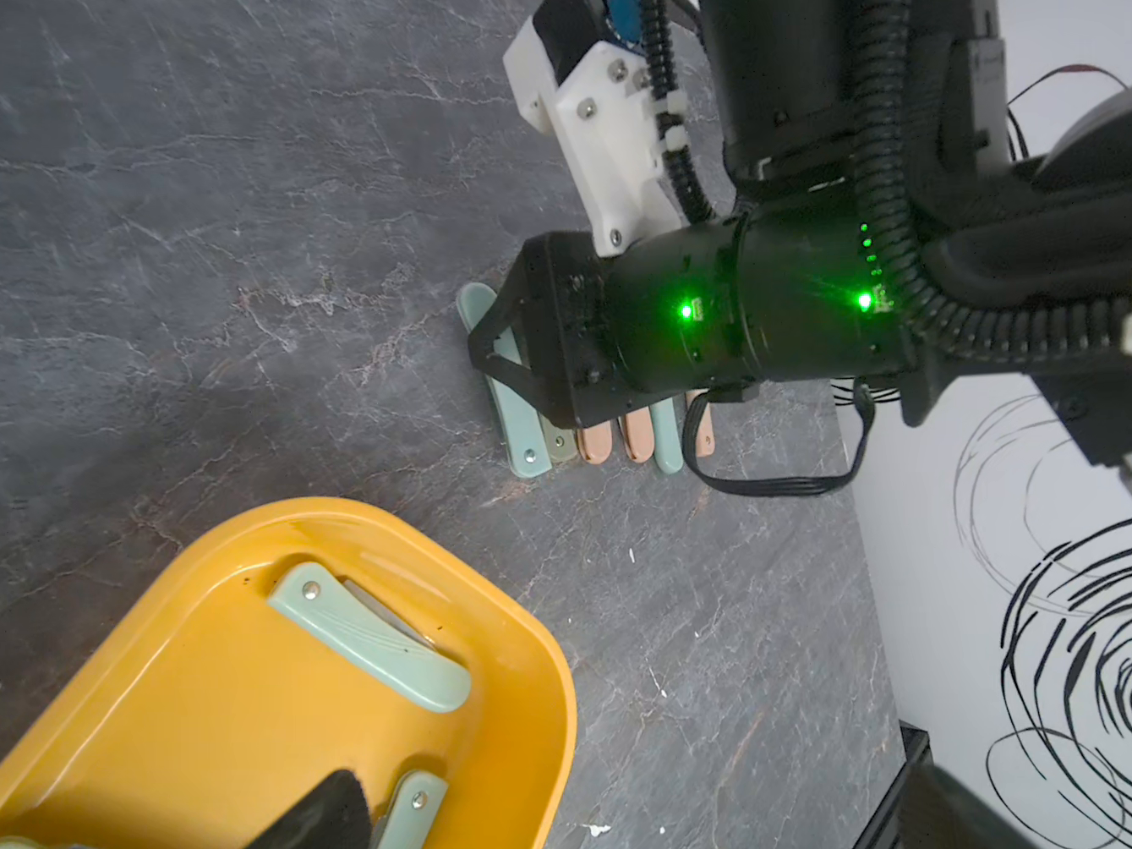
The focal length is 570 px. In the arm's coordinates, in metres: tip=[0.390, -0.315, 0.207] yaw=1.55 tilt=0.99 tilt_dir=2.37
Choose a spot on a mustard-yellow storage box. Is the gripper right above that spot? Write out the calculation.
Mustard-yellow storage box: pixel (221, 687)
Going straight down, the gripper lands at: (287, 674)
Error right in the picture ≈ -0.022 m
Error up in the picture ≈ -0.002 m
Picture right, in the arm's axes = (cos(yaw), sin(yaw)) = (cos(1.55), sin(1.55)) = (0.021, 1.000)
Picture up, in the arm's axes = (-sin(yaw), cos(yaw)) = (-1.000, 0.021)
Move = error right × picture right + error up × picture up = -0.022 × (0.021, 1.000) + (-0.002) × (-1.000, 0.021) = (0.002, -0.022) m
Target = tip + move = (0.390, -0.315) + (0.002, -0.022) = (0.392, -0.337) m
Distance to move = √(0.002² + (-0.022)²) = 0.022 m
Lined up (within 0.02 m)? 0.022 ≥ 0.02, so no
